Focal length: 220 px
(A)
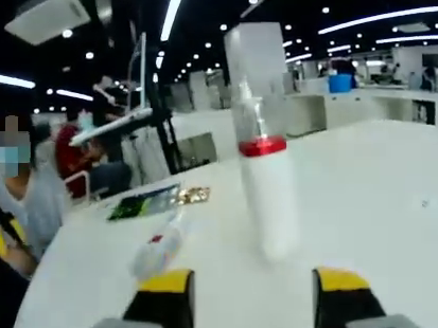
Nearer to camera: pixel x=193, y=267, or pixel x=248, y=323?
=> pixel x=248, y=323
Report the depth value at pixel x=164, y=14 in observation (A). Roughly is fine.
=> ~126 in
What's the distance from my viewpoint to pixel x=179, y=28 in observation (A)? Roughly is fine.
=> ~168 in
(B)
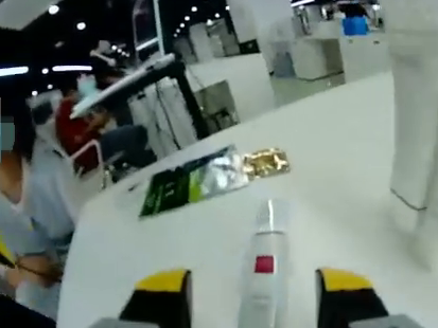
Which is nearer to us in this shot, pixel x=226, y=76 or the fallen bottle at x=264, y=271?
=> the fallen bottle at x=264, y=271
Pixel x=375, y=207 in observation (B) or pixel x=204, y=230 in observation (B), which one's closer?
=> pixel x=375, y=207 in observation (B)
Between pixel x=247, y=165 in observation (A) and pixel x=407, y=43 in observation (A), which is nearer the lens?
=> pixel x=247, y=165 in observation (A)
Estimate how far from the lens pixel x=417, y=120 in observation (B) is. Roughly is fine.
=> ~4 in
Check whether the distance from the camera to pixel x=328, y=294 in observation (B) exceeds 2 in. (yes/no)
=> yes
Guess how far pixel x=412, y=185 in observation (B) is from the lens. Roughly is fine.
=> ~4 in
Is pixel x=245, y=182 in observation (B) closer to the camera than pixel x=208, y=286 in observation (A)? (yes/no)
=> no
